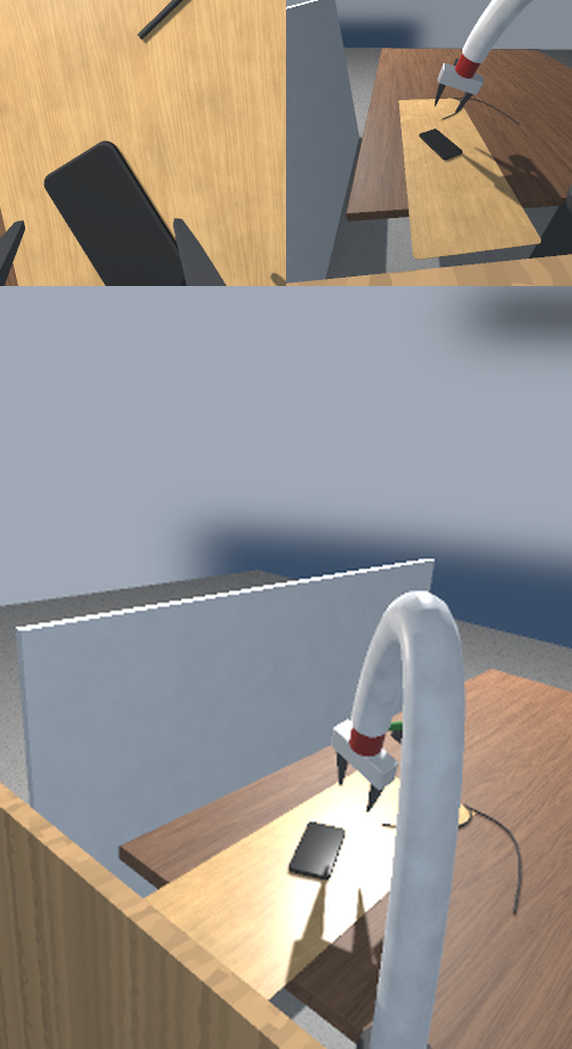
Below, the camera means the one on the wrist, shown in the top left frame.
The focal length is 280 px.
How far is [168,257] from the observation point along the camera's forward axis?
0.691 feet

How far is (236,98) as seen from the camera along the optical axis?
7.24 inches

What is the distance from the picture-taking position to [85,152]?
206 millimetres

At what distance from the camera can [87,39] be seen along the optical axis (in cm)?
19.4

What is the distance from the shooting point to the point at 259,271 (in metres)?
0.21

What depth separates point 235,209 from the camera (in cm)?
20.1

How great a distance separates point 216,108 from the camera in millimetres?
188

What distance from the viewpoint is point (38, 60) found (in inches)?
8.08
